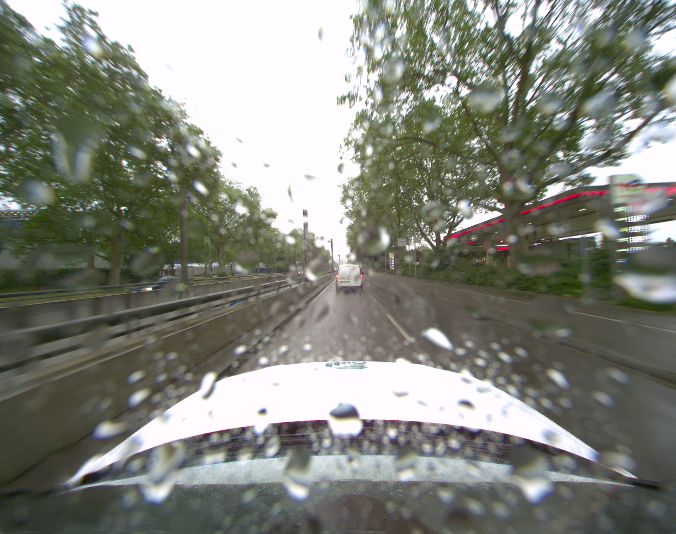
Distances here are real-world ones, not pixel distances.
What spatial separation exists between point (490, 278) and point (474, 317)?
852cm

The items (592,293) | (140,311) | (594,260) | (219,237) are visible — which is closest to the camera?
(592,293)

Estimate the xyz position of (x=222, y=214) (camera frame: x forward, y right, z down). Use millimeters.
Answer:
(43070, -20543, -8588)

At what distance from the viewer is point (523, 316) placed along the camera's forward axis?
685 cm

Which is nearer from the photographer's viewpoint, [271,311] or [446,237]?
[271,311]

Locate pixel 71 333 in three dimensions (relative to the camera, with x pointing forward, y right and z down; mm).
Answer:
(9206, -9869, 2436)

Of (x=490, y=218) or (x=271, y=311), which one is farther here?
(x=490, y=218)

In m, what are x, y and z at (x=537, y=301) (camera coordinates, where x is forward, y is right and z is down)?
(8.85, 6.80, 1.25)

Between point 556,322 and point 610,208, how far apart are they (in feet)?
19.5

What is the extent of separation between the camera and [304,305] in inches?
399

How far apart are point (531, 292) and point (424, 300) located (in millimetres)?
4663

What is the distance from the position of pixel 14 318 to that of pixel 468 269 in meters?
22.8

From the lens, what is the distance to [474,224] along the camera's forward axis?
28472 millimetres

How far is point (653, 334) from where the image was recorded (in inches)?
187

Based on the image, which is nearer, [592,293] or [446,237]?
[592,293]

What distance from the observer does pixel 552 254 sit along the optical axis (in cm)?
2376

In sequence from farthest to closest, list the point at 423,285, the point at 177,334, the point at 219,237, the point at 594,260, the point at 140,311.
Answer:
the point at 219,237
the point at 423,285
the point at 177,334
the point at 140,311
the point at 594,260

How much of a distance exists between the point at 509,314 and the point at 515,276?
6.96 m

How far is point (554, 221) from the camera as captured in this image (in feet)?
76.1

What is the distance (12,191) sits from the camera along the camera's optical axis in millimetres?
23458

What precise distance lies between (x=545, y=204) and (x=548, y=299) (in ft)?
40.6

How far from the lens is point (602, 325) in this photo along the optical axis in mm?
5547

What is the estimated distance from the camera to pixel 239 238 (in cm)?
4999
